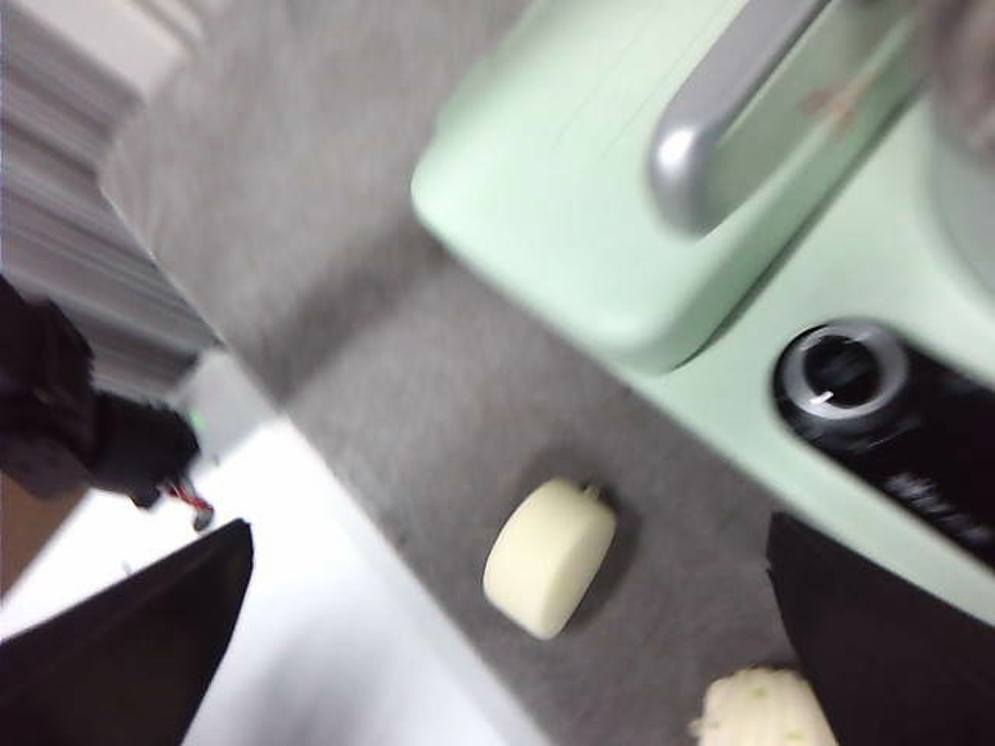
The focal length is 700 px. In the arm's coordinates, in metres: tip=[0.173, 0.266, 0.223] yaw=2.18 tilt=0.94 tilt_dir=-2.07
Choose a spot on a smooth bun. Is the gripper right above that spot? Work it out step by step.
Smooth bun: pixel (548, 557)
Where the gripper would land: (766, 632)
Error right in the picture ≈ -0.075 m
Error up in the picture ≈ 0.028 m
Picture right, in the arm's axes = (cos(yaw), sin(yaw)) = (cos(2.18), sin(2.18)) = (-0.572, 0.820)
Picture up, in the arm's axes = (-sin(yaw), cos(yaw)) = (-0.820, -0.572)
Move = error right × picture right + error up × picture up = -0.075 × (-0.572, 0.820) + 0.028 × (-0.820, -0.572) = (0.020, -0.078) m
Target = tip + move = (0.173, 0.266) + (0.020, -0.078) = (0.193, 0.188) m
Length of the move = √(0.020² + (-0.078)²) = 0.081 m
Lined up (within 0.02 m)? 0.081 ≥ 0.02, so no
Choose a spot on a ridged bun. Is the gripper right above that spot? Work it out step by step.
Ridged bun: pixel (762, 714)
Where the gripper would land: (766, 632)
Error right in the picture ≈ -0.001 m
Error up in the picture ≈ -0.029 m
Picture right, in the arm's axes = (cos(yaw), sin(yaw)) = (cos(2.18), sin(2.18)) = (-0.572, 0.820)
Picture up, in the arm's axes = (-sin(yaw), cos(yaw)) = (-0.820, -0.572)
Move = error right × picture right + error up × picture up = -0.001 × (-0.572, 0.820) + (-0.029) × (-0.820, -0.572) = (0.024, 0.016) m
Target = tip + move = (0.173, 0.266) + (0.024, 0.016) = (0.197, 0.282) m
Length of the move = √(0.024² + 0.016²) = 0.029 m
Lined up (within 0.02 m)? 0.029 ≥ 0.02, so no
